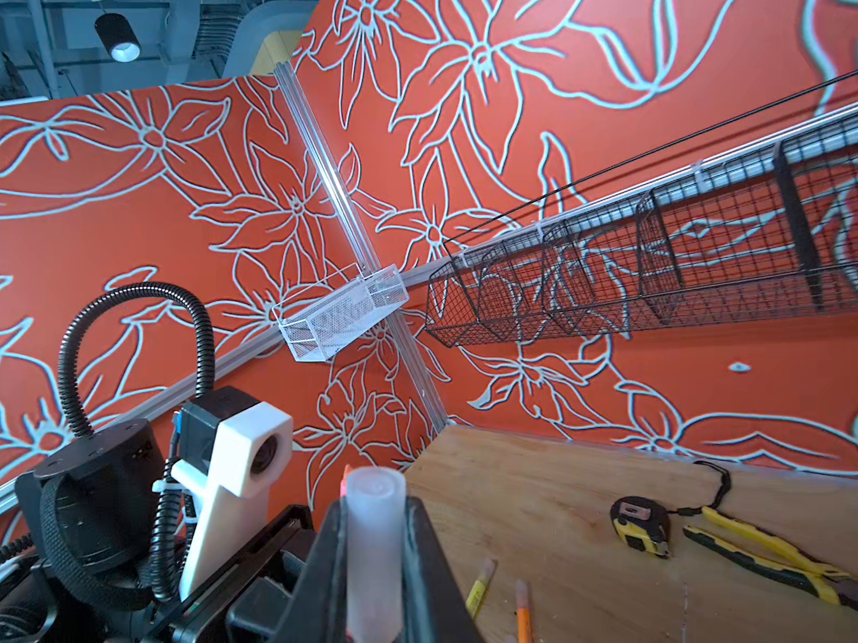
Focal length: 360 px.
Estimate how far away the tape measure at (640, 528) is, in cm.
44.3
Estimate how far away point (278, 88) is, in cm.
87.0
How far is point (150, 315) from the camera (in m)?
0.66
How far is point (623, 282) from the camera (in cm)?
54.1
